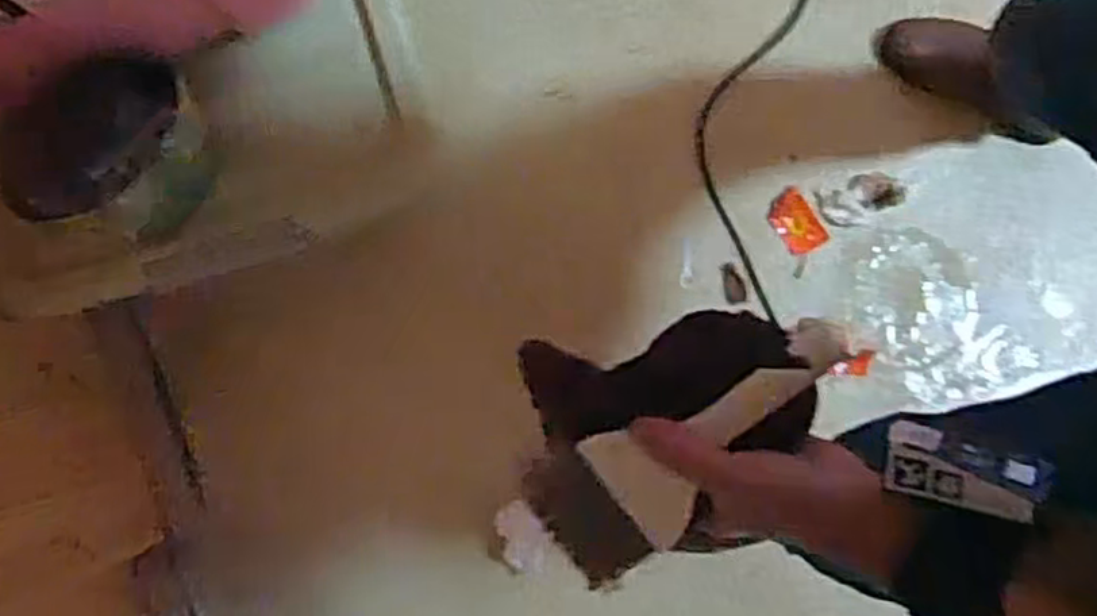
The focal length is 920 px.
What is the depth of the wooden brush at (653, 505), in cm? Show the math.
Edges: (517, 354), (851, 351)
Actual size parallel to the image plane ≈ 18.4 cm
Size in the image = √((851 - 517)² + (354 - 351)²) = 334 px
Depth = focal length · actual size / size in the image = 920 · 18.4 / 334 = 50.7 cm
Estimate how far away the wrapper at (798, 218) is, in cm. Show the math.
Edges: (777, 195), (818, 250)
Actual size parallel to the image plane ≈ 8.3 cm
Size in the image = √((818 - 777)² + (250 - 195)²) = 69 px
Depth = focal length · actual size / size in the image = 920 · 8.3 / 69 = 110.7 cm
